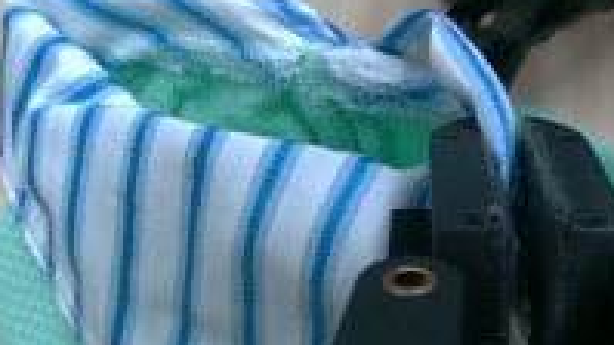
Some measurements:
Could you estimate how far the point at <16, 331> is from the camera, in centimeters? The camera is 19 centimeters from the point at <16, 331>.
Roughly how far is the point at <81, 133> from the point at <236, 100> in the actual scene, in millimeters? Around 36 millimeters, point to point.
